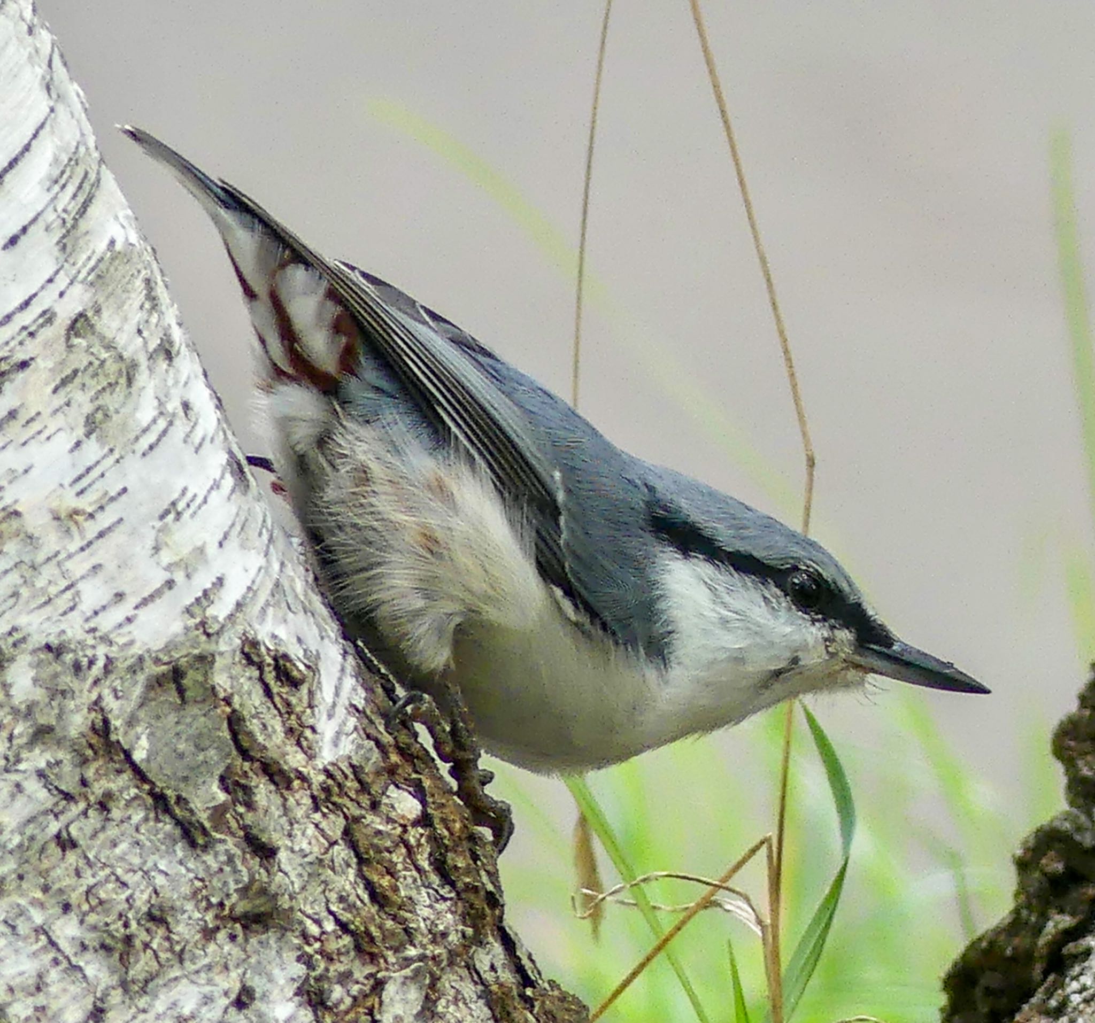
the nuthatch bird grasp width (cm) = 4.0
the nuthatch bird real-world length (cm) = 13.3
camera depth of the nuthatch bird (cm) = 28.8
